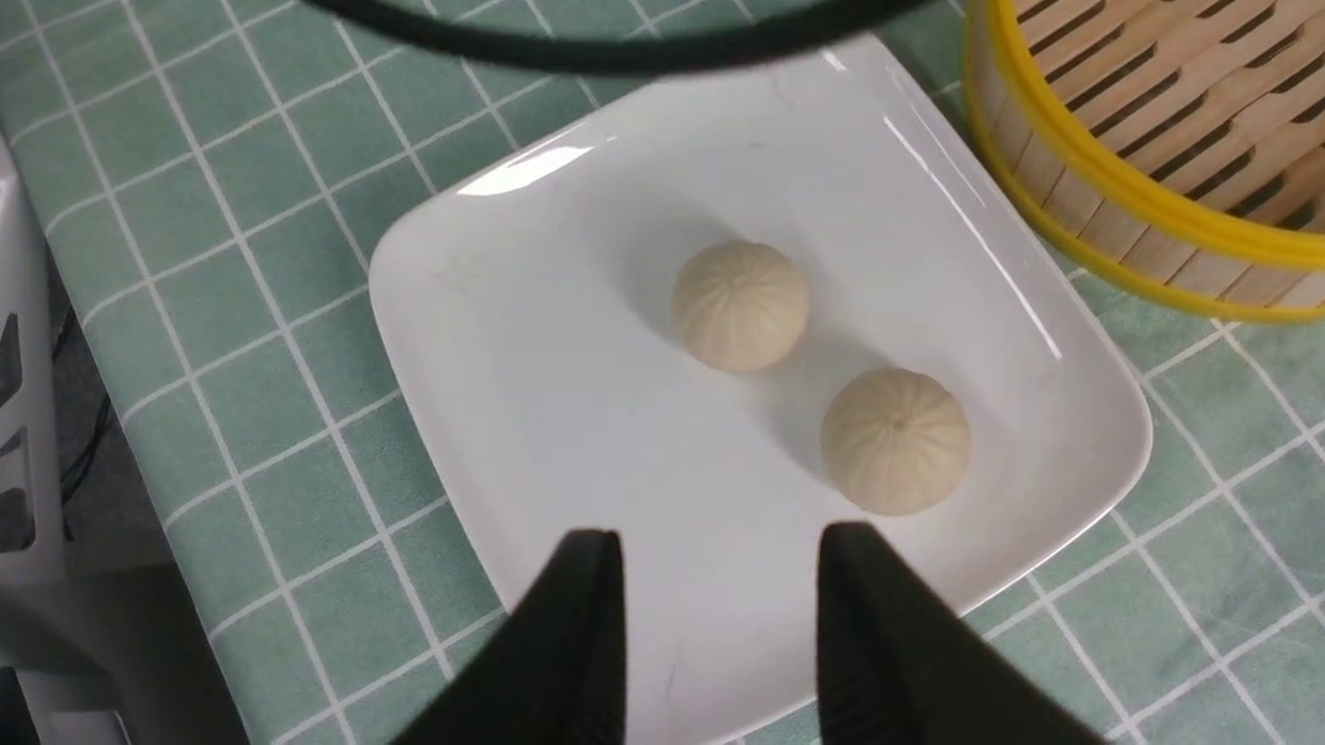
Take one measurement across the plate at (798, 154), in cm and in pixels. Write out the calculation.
Real size ≈ 24.5 cm
Edges: (468, 534), (1023, 224)
Apparent size = √((1023 - 468)² + (534 - 224)²) = 636 px
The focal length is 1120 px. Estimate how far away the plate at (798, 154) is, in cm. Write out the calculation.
Depth = focal length · real size / apparent size = 1120 · 24.5 / 636 = 43.1 cm
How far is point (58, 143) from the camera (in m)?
0.51
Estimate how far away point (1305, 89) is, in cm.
44.8
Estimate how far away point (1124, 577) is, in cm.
41.0
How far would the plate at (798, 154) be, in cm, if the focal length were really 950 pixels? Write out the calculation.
Depth = focal length · real size / apparent size = 950 · 24.5 / 636 = 36.6 cm
